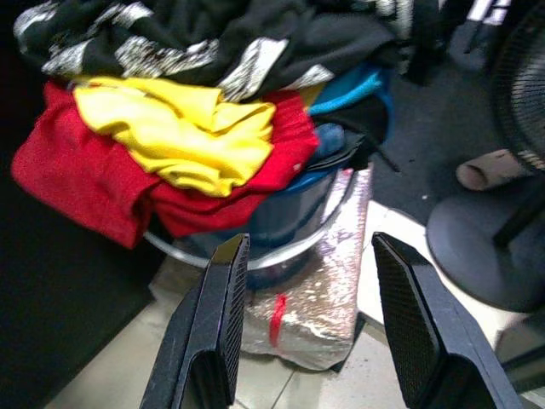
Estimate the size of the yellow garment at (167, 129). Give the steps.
Actual span ≈ 16.1 cm
Endpoints: (78, 106), (267, 156)
Span in pixels = √((267 - 78)² + (156 - 106)²) = 196 px
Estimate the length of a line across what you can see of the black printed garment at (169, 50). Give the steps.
Actual span ≈ 32.7 cm
Endpoints: (20, 50), (394, 50)
Span in pixels = 394 - 20 = 374 px
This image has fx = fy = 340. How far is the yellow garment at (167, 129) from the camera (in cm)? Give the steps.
Depth = focal length · actual span / span in pixels = 340 · 16.1 / 196 = 27.9 cm
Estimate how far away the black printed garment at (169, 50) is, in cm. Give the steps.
Depth = focal length · actual span / span in pixels = 340 · 32.7 / 374 = 29.7 cm
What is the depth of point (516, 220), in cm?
78.5
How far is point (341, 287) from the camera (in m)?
0.557
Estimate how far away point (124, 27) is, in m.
0.281
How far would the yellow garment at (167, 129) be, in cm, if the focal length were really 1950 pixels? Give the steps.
Depth = focal length · actual span / span in pixels = 1950 · 16.1 / 196 = 160.2 cm
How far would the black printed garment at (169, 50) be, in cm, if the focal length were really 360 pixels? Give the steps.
Depth = focal length · actual span / span in pixels = 360 · 32.7 / 374 = 31.5 cm
